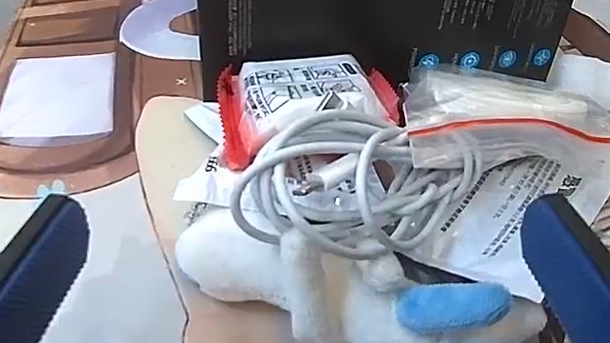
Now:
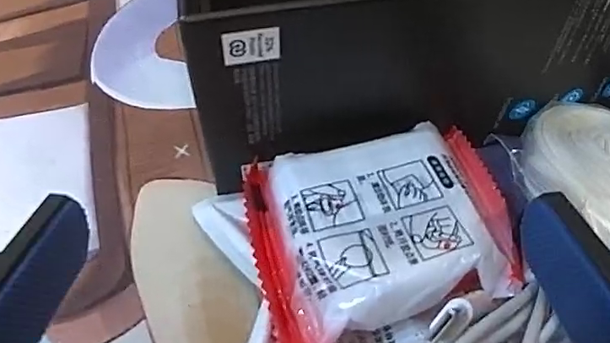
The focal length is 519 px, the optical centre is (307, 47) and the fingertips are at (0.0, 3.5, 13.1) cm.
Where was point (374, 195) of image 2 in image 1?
[302, 74]
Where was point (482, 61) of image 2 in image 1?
[391, 12]
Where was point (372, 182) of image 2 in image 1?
[302, 70]
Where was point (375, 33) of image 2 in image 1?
out of view
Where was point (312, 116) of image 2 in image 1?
[272, 42]
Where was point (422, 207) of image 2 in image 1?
[331, 79]
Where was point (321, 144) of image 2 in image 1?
[275, 56]
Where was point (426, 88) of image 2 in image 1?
[353, 33]
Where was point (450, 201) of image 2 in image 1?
[351, 79]
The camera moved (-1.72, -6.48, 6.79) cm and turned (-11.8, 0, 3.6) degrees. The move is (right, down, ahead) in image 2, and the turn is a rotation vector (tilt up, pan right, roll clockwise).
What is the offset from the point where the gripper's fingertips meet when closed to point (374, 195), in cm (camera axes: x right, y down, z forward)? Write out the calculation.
Same point in image 1: (302, 74)
Lens distortion: small
With the camera's turn undone = (302, 74) rotated by (11.8, 0, -3.6) degrees = (300, -33)
Shift in y = -33 − 195 = -228 px
Pixels from centre = -33 − 47 = -80 px
Depth = (focal length × move down − pixels from centre × move ahead) / shift = (519 × (-6.48) − (-80) × 6.79) / (-228) = (-3363.12 − (-543.2)) / (-228) = -2819.92 / (-228) = 12.4 cm
Right of the camera ≈ 1.7 cm
Down from the camera ≈ 3.7 cm
From the fingertips = (right, down, depth) − fingertips = (1.7, 3.7, 12.4) − (0.0, 3.5, 13.1) = (1.7, 0.2, -0.7) cm
Between the fingers? yes
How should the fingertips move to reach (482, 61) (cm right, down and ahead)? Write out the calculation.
Same point in image 1: (391, 12)
Lens distortion: small
With the camera's turn undone = (391, 12) rotated by (11.8, 0, -3.6) degrees = (388, -104)
Shift in y = -104 − 61 = -165 px
Pixels from centre = -104 − 47 = -151 px
Depth = (focal length × move down − pixels from centre × move ahead) / shift = (519 × (-6.48) − (-151) × 6.79) / (-165) = (-3363.12 − (-1025.29)) / (-165) = -2337.83 / (-165) = 14.2 cm
Right of the camera ≈ 5.0 cm
Down from the camera ≈ 0.4 cm
From the fingertips = (right, down, depth) − fingertips = (5.0, 0.4, 14.2) − (0.0, 3.5, 13.1) = (5.0, -3.1, 1.1) cm
Between the fingers? no
